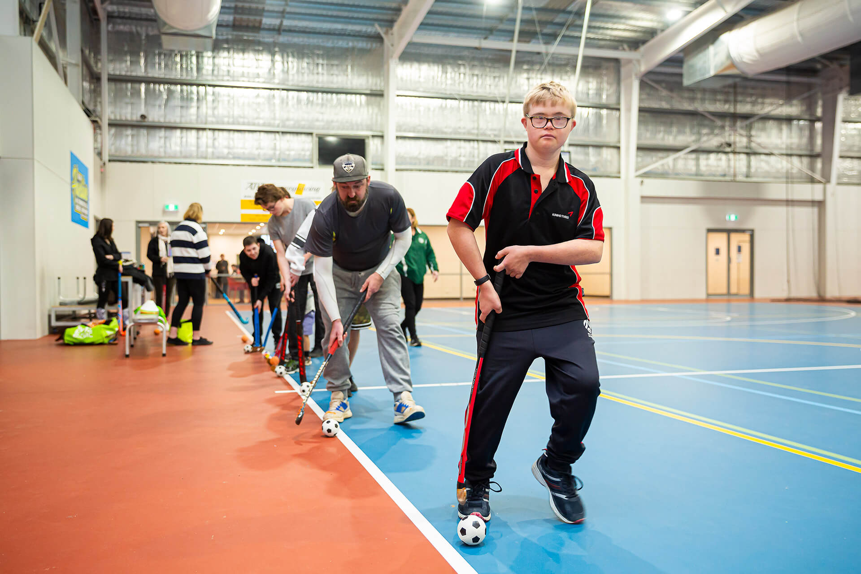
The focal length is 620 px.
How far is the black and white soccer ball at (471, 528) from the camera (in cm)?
233.0
